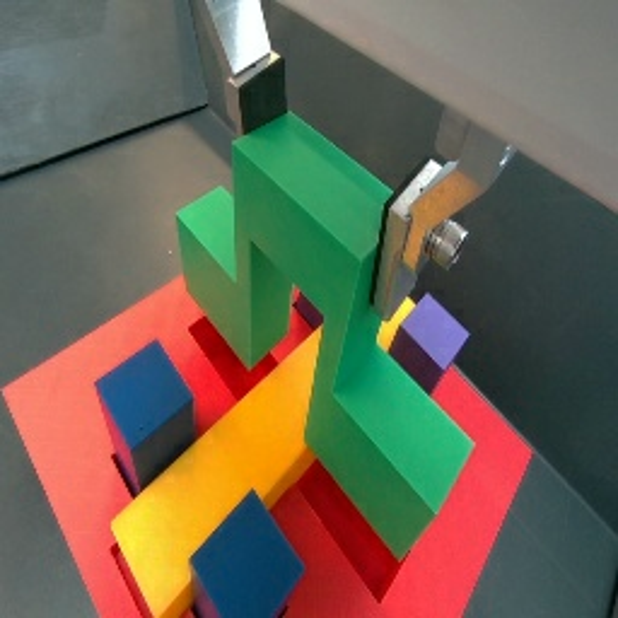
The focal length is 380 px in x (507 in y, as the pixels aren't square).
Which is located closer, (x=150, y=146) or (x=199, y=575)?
(x=199, y=575)

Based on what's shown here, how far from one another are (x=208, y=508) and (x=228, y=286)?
76 mm

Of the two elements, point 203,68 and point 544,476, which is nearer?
point 544,476

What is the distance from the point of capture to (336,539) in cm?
24.5

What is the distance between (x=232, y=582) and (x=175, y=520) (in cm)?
4.5

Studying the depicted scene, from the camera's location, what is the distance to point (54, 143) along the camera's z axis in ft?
1.245

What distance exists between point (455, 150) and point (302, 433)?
0.438ft

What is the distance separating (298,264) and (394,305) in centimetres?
3.4

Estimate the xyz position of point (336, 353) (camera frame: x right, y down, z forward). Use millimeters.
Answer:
(12, 12, 134)

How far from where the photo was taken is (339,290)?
0.120 m

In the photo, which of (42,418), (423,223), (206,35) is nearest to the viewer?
(423,223)

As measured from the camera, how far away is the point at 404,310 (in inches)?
9.96

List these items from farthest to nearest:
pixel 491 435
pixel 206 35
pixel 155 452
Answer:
pixel 206 35 > pixel 491 435 > pixel 155 452

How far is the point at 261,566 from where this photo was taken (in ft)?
0.445

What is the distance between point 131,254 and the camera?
0.340 metres

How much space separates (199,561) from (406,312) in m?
0.173

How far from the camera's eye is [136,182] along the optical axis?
15.33 inches

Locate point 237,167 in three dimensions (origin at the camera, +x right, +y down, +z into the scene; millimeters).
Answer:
(-23, -38, 137)

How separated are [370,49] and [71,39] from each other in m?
0.439

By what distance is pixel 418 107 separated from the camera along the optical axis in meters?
0.320

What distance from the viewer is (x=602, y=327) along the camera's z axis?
0.268 meters

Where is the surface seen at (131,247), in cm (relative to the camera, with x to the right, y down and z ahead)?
(-15.7, -4.2, 34.5)

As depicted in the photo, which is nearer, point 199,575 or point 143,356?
point 199,575
